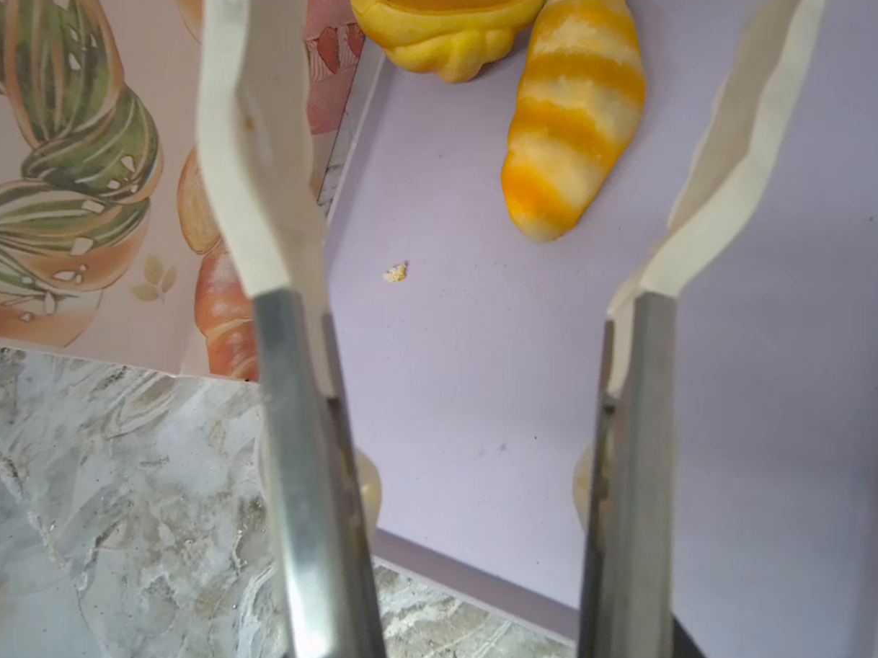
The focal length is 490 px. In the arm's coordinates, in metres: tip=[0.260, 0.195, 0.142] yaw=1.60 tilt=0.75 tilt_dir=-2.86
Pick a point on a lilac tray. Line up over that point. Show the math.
Lilac tray: at (471, 344)
Spot straight below the gripper: (553, 514)
Offset right in the image ≈ -0.037 m
Offset up in the image ≈ 0.073 m
Image right, in the arm's axes = (cos(yaw), sin(yaw)) = (cos(1.60), sin(1.60)) = (-0.029, 1.000)
Image up, in the arm's axes = (-sin(yaw), cos(yaw)) = (-1.000, -0.029)
Move = offset right × image right + offset up × image up = -0.037 × (-0.029, 1.000) + 0.073 × (-1.000, -0.029) = (-0.072, -0.039) m
Target = tip + move = (0.260, 0.195) + (-0.072, -0.039) = (0.188, 0.156) m
Length of the move = √((-0.072)² + (-0.039)²) = 0.082 m
Lined up to begin with (within 0.02 m)? 0.082 ≥ 0.02, so no
